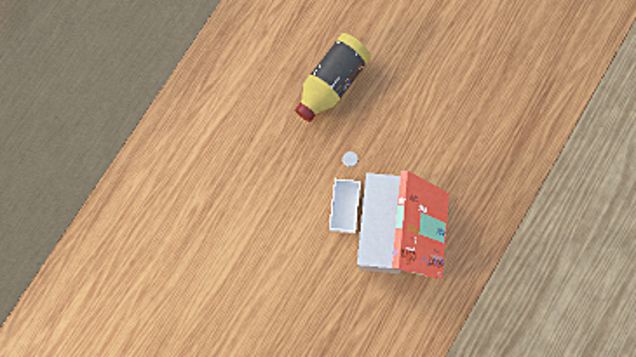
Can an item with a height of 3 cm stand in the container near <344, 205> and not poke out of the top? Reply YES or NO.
NO
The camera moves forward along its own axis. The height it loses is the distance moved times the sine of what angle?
~75°
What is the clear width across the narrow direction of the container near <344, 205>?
~4 cm
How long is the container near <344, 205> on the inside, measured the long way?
~7 cm
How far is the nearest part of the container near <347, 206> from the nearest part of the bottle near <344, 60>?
~9 cm
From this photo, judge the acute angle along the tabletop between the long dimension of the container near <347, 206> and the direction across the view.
~83°
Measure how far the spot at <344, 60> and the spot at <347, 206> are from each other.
~22 cm
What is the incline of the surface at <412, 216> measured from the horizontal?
~59°
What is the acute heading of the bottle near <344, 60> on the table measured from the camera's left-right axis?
~53°
